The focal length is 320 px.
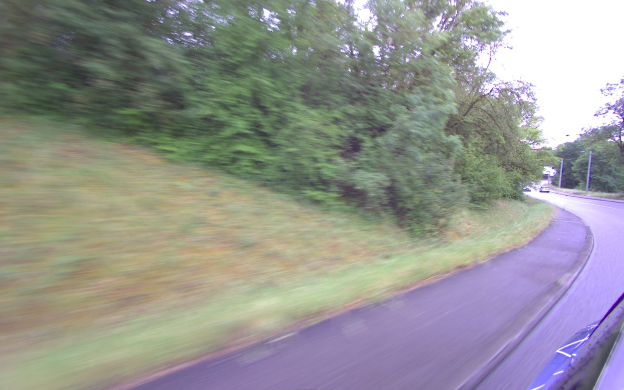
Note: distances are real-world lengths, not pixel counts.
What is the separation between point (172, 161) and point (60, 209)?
9.44 feet

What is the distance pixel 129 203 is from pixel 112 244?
1.22 m

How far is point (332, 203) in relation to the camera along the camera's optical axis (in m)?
8.25

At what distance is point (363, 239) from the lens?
7421mm

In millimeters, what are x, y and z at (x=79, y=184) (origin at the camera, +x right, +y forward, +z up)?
(-3960, 5588, 115)

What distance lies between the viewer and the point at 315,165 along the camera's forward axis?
790 cm

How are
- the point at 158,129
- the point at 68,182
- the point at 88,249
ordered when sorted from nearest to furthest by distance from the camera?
the point at 88,249 → the point at 68,182 → the point at 158,129

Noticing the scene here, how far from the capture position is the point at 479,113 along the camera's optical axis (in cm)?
1754

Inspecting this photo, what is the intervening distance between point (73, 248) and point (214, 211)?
8.04 ft

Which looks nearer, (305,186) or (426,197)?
(305,186)

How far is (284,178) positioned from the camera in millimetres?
8397

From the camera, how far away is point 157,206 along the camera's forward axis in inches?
225

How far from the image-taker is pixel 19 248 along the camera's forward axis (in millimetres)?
3971

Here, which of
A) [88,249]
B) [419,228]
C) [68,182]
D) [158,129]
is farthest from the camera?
[419,228]

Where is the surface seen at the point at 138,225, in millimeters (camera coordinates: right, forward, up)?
(-2691, 5143, -523)

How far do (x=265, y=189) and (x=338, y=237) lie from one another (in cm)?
215

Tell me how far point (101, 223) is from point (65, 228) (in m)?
0.43

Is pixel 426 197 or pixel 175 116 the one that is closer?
pixel 175 116

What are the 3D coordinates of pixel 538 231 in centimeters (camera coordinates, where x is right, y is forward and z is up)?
(751, 1053, -126)

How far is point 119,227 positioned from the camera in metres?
4.93

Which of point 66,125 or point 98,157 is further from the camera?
point 66,125

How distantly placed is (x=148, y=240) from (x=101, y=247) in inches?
24.1

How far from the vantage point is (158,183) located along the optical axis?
6494mm
